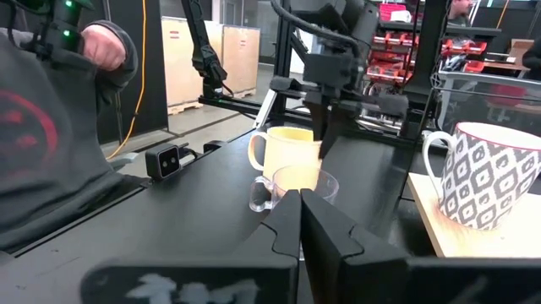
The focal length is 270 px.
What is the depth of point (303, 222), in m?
0.086
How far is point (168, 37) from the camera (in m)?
2.832
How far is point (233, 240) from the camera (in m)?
0.325
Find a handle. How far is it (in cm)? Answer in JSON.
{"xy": [440, 135], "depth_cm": 30.6}
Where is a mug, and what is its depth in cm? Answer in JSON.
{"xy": [493, 161], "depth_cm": 26.3}
